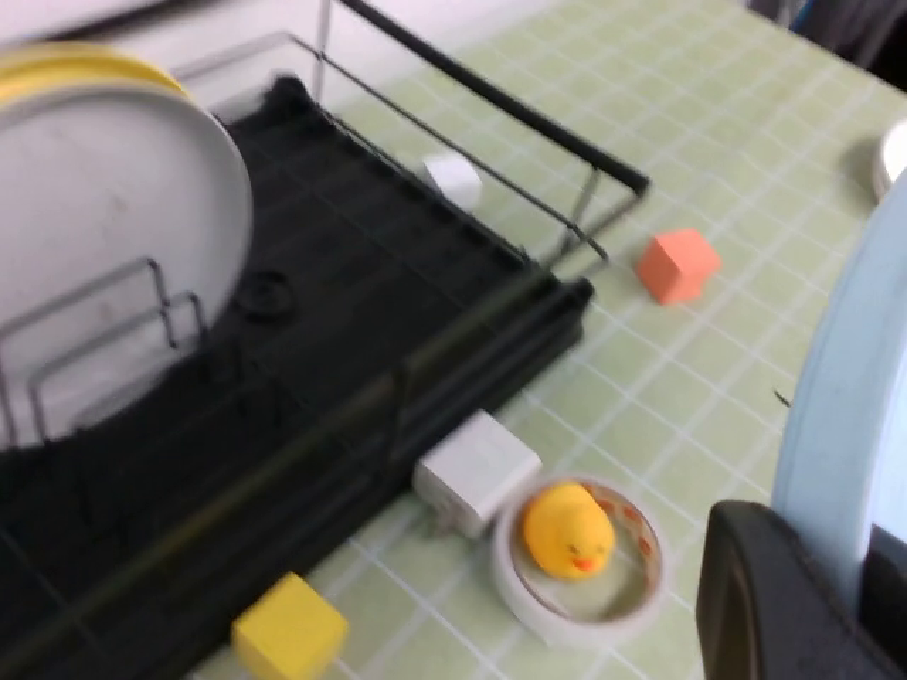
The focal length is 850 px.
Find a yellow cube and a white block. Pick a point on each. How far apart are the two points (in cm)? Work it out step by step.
Yellow cube: at (291, 631), depth ≈ 38.6 cm
White block: at (474, 468), depth ≈ 46.1 cm
Offset across the image ≈ 10.5 cm
Depth offset = 46.1 − 38.6 = 7.5 cm
Straight-line distance = √(offset across the image² + depth offset²) = √(10.5² + 7.5²) = 12.9 cm
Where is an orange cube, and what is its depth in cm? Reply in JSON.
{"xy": [678, 264], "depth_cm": 59.6}
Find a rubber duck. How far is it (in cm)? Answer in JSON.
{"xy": [571, 530], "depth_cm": 44.6}
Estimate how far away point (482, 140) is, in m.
0.718
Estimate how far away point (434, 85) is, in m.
0.763
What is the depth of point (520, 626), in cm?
43.4
